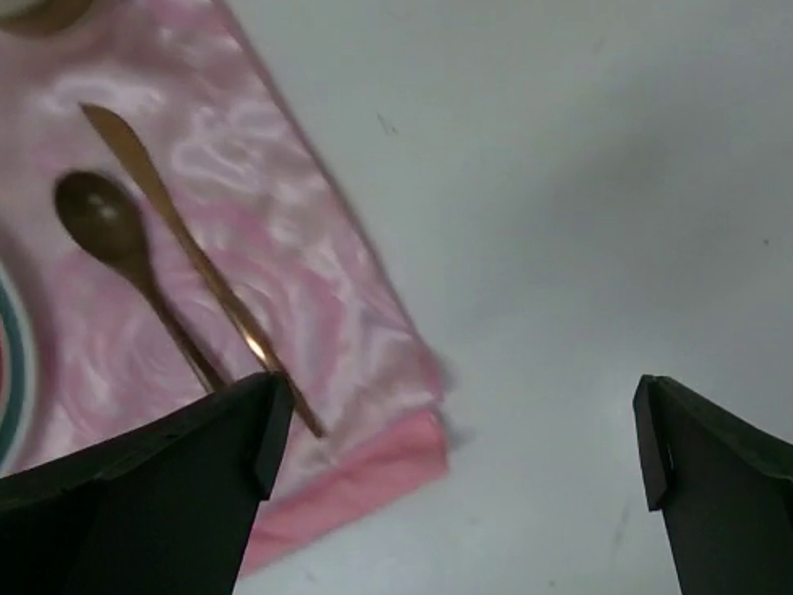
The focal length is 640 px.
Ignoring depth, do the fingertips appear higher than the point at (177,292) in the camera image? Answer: no
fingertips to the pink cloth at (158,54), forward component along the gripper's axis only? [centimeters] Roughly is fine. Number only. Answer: 22
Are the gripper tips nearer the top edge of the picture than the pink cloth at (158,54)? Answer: no
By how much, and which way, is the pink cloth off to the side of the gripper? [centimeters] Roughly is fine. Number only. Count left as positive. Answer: 16
